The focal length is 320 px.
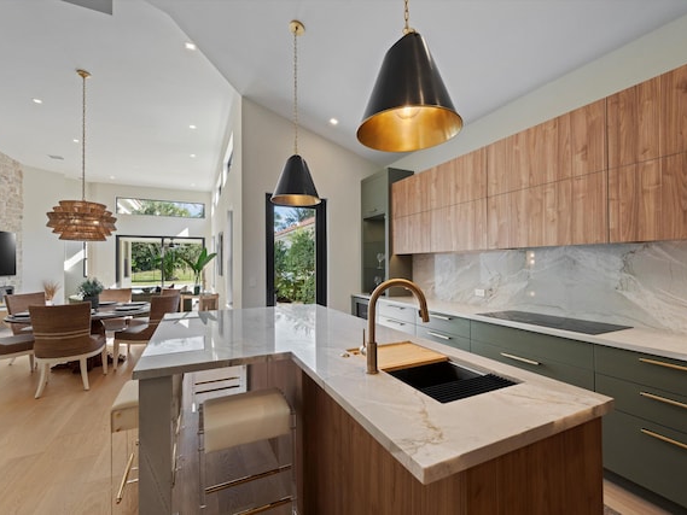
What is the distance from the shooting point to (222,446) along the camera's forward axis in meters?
1.40

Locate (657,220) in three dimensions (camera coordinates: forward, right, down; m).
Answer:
(1.84, 1.76, -0.21)

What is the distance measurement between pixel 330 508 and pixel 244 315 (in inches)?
56.5

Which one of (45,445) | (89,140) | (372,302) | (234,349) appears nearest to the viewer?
(372,302)

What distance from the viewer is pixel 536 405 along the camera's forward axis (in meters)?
0.93

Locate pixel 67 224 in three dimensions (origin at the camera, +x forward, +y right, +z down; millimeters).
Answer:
(3724, -3349, -392)

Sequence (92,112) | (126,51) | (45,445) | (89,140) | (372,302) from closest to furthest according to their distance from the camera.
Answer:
(372,302), (45,445), (126,51), (92,112), (89,140)

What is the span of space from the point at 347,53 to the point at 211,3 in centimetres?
120

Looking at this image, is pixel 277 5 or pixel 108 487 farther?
pixel 277 5

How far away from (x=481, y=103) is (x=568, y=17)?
1.02m

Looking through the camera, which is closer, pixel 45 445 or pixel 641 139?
pixel 641 139

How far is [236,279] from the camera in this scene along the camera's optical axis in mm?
4361

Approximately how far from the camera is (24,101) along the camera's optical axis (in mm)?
4589

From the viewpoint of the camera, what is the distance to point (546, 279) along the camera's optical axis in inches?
108

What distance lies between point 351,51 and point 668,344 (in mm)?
3026

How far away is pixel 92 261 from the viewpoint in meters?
8.66

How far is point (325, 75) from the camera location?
324cm

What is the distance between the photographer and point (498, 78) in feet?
8.98

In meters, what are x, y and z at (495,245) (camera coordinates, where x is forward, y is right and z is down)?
(2.81, 1.32, -0.10)

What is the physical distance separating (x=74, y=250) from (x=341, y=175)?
8259 mm

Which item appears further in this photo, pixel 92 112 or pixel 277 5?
pixel 92 112

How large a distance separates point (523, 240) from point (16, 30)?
5.37 meters

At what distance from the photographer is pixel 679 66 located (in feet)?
6.09
